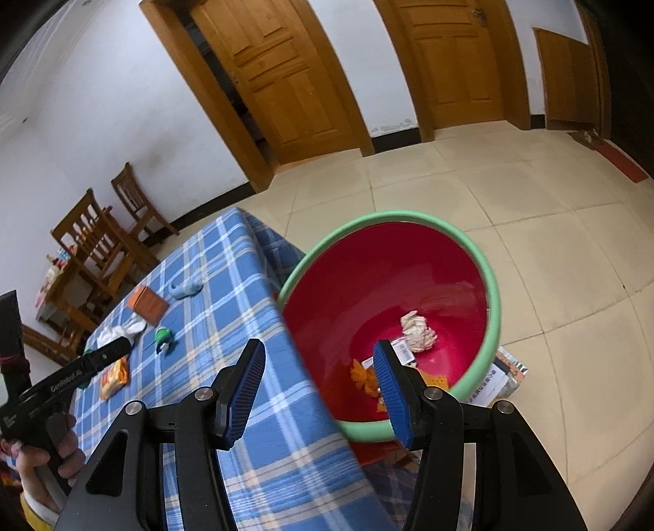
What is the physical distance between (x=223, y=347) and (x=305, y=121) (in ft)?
6.519

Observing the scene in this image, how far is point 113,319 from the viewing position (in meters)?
0.427

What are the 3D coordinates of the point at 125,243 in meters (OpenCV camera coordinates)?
(-1.304, -0.235, 1.295)

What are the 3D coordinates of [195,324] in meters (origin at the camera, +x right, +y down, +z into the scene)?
(-0.154, 0.056, 0.278)

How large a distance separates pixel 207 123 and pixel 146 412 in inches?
78.41

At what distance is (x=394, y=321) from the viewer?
0.432 metres

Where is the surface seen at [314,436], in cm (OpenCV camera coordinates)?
(-0.4, 10.6, 14.7)

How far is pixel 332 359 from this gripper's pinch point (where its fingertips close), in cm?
27.4

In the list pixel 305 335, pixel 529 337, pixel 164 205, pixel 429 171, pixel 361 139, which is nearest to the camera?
pixel 305 335

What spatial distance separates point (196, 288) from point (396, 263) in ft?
0.902

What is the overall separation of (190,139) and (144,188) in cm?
75.6

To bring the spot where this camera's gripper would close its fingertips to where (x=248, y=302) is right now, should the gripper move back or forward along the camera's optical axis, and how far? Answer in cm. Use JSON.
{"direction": "forward", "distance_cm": 13.2}

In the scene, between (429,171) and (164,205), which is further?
(164,205)

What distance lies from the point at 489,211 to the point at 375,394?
0.963m

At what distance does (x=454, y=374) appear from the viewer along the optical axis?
1.143 ft

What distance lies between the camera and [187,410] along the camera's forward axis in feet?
0.211

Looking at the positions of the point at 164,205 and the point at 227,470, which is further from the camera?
the point at 164,205

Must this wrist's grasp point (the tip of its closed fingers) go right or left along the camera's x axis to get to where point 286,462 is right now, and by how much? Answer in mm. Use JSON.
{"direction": "left", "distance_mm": 25}

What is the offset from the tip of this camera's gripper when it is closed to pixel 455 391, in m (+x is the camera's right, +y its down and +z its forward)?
(0.092, 0.041, 0.015)

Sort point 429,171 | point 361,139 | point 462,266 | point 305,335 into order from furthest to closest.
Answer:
point 361,139 > point 429,171 > point 305,335 > point 462,266

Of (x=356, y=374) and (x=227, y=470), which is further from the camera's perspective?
(x=356, y=374)

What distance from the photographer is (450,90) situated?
131.5cm

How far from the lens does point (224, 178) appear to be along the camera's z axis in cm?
184.1

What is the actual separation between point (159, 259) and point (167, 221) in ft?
1.504

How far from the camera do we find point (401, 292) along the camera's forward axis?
38.1 cm

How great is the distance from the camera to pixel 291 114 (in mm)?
1697

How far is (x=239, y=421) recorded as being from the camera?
2.97 inches
